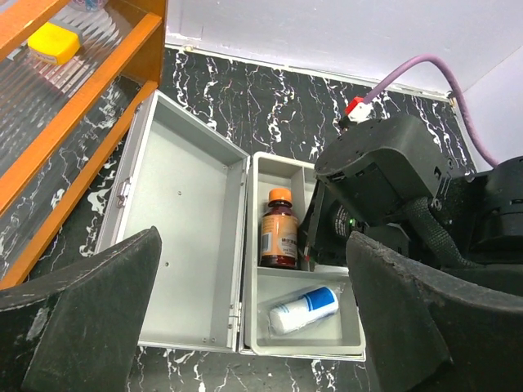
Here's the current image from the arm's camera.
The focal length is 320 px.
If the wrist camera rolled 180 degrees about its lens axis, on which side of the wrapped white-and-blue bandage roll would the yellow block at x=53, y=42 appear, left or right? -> right
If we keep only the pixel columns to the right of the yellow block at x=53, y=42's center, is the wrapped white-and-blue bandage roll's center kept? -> yes
